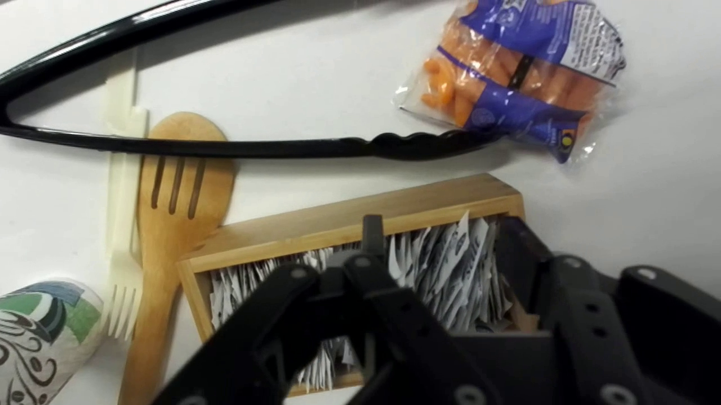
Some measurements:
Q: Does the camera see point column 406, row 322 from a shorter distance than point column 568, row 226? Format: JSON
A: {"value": true}
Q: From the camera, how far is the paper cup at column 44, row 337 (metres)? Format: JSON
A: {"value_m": 0.228}
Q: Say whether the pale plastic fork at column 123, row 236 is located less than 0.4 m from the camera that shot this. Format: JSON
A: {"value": true}
